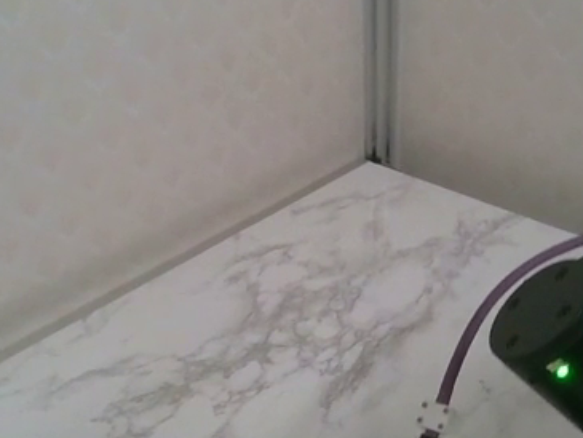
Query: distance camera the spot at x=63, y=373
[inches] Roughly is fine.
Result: 22 in
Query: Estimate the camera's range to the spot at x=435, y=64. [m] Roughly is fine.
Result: 0.83 m
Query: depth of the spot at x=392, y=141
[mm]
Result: 929 mm
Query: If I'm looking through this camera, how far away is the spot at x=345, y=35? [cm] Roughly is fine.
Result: 83 cm
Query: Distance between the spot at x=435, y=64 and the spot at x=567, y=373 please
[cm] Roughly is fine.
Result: 64 cm
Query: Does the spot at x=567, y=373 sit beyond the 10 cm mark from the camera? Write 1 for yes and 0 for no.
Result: 1
